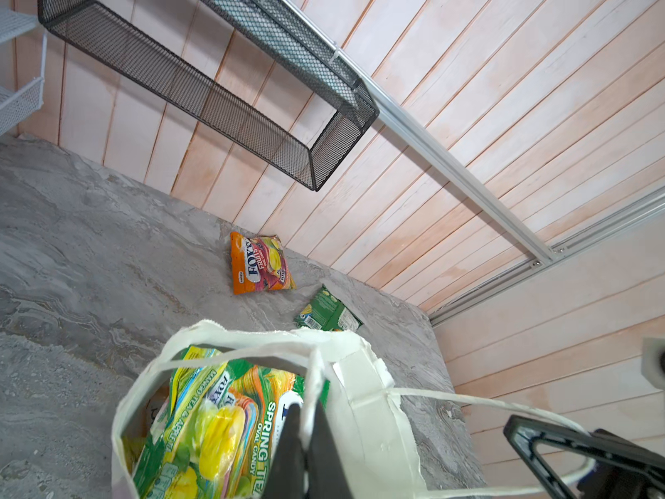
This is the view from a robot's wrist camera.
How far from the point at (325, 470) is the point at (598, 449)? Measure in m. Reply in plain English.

From the point at (598, 449) to the point at (325, 470) it is 0.210 metres.

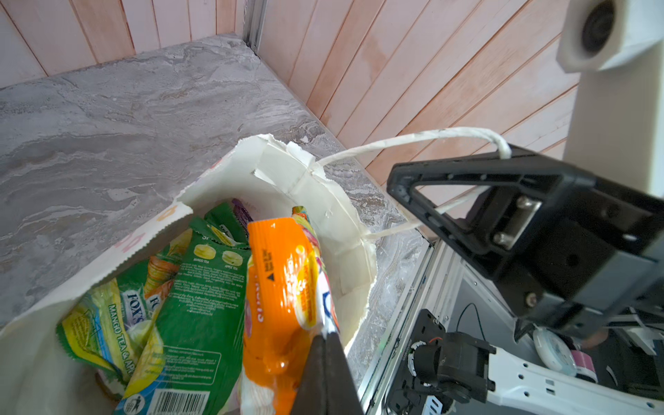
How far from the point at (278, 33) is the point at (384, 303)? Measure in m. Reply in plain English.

From the point at (384, 303) to the point at (278, 33) it is 0.657 metres.

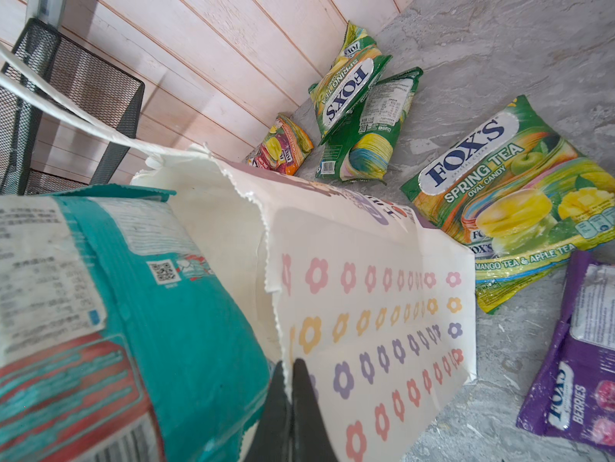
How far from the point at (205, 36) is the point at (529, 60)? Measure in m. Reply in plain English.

From the point at (529, 60) to the point at (205, 36) it is 0.419 metres.

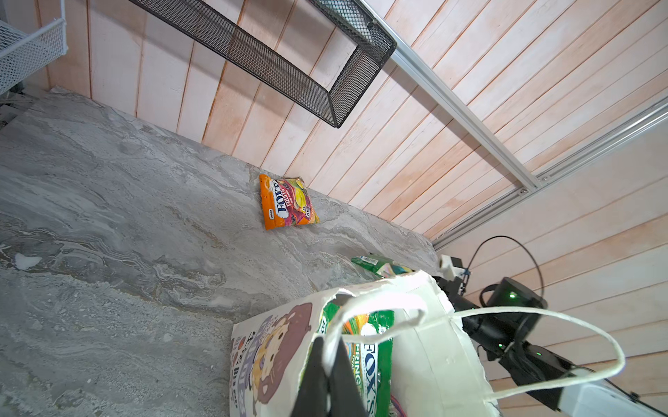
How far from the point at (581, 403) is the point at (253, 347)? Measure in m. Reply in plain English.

From the point at (253, 347) to the point at (581, 403) it is 0.445 metres.

